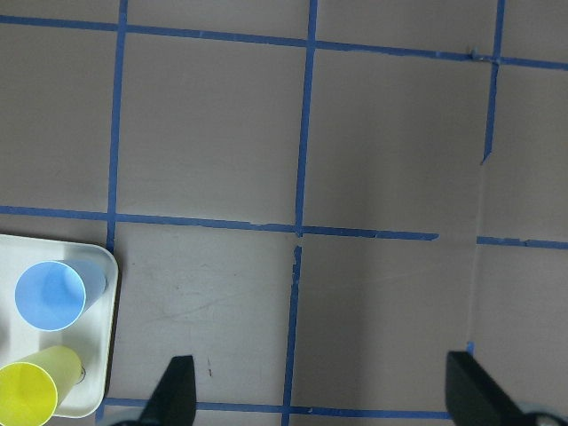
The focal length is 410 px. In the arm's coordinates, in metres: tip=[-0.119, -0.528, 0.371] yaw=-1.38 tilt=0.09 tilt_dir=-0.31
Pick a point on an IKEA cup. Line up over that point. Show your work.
IKEA cup: at (56, 290)
Going straight down, the gripper lands at: (284, 250)
Gap right in the picture: about -0.265 m
Gap up in the picture: about -0.036 m
Picture right, in the arm's axes = (cos(yaw), sin(yaw)) = (cos(-1.38), sin(-1.38)) = (0.190, -0.982)
Picture up, in the arm's axes = (-sin(yaw), cos(yaw)) = (0.982, 0.190)
Move = gap right * picture right + gap up * picture up = -0.265 * (0.190, -0.982) + (-0.036) * (0.982, 0.190) = (-0.086, 0.253) m
Target = tip + move = (-0.119, -0.528) + (-0.086, 0.253) = (-0.205, -0.275) m
Length of the move = sqrt((-0.086)^2 + 0.253^2) = 0.267 m
Lined up already (within 0.02 m)? 0.267 >= 0.02, so no
